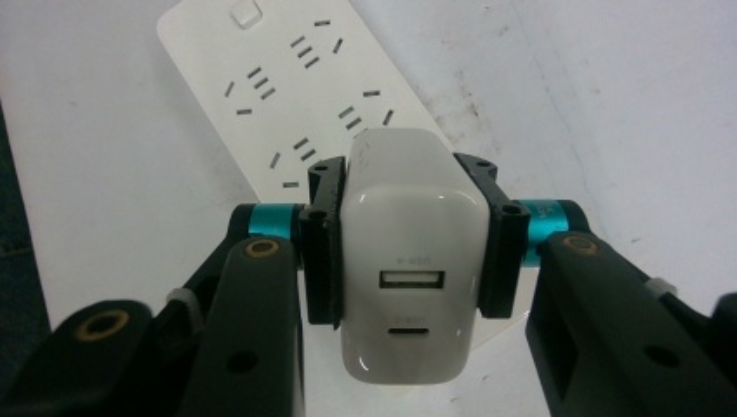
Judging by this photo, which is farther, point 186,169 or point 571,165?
point 186,169

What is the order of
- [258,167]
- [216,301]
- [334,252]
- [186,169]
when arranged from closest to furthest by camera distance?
[216,301]
[334,252]
[258,167]
[186,169]

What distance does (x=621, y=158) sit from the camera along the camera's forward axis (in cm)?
18.6

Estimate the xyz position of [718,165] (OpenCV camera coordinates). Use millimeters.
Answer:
(169, -20, 181)

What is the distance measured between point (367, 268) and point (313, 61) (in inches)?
4.91

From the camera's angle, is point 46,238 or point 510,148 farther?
point 46,238

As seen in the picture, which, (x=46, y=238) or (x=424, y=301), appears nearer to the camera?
(x=424, y=301)

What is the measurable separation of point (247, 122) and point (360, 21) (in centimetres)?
7.0

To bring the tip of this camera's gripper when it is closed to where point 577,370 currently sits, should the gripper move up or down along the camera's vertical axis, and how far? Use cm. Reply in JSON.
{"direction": "down", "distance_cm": 2.0}

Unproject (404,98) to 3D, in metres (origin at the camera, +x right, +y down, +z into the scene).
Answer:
(0.016, -0.049, 0.170)

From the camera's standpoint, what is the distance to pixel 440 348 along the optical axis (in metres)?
0.092

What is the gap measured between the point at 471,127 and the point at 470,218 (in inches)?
4.96

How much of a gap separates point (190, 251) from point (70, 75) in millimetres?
130

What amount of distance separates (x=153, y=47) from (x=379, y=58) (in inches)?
5.50

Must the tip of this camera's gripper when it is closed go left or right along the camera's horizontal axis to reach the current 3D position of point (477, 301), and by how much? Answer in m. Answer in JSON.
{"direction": "right", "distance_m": 0.017}

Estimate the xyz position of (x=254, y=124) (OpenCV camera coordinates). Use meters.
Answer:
(-0.053, -0.039, 0.177)

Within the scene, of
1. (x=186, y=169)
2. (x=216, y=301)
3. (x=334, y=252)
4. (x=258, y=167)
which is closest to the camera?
(x=216, y=301)

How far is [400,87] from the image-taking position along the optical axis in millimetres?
170

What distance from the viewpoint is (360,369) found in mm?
96

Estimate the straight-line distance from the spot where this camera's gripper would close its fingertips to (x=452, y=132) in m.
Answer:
0.101

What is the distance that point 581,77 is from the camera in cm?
19.0

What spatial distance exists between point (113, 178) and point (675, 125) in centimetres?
29.9

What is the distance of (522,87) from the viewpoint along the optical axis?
7.61 inches

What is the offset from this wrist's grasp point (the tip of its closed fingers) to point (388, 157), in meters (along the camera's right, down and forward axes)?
(-0.004, -0.019, -0.017)

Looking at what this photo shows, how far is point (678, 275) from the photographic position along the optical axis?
17.9cm

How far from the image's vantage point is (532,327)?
8.1cm

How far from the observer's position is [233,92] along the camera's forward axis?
17.9cm
